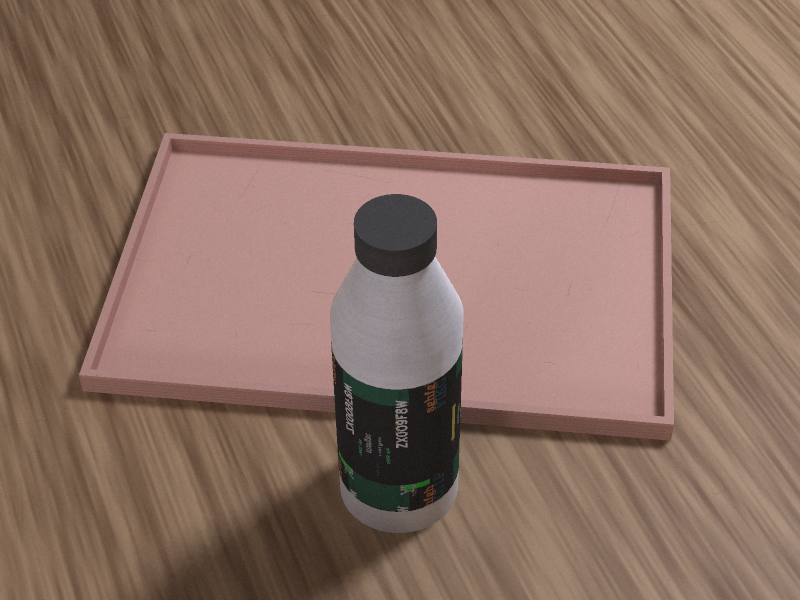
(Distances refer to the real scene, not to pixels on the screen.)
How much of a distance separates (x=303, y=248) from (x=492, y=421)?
0.471 ft

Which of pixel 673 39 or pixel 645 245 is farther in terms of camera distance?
pixel 673 39

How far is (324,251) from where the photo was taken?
2.445ft

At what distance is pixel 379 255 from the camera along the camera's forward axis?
0.530m

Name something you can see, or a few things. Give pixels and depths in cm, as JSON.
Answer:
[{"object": "tray", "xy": [285, 247], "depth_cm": 74.8}]

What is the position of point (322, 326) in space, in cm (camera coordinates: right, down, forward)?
(-3.7, 1.3, 70.9)

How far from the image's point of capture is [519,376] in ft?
2.252

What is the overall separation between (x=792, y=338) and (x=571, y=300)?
105mm

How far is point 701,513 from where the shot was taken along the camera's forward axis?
0.635 metres

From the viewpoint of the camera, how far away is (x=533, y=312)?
0.715 metres

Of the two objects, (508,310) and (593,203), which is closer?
(508,310)

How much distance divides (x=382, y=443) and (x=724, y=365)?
19.2 cm

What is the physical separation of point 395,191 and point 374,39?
138mm

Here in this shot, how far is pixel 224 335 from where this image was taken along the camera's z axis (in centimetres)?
70.6

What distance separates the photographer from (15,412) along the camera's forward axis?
678 millimetres

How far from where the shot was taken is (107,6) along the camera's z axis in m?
0.900

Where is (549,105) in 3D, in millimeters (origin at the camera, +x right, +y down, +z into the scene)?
(83, -108, 830)
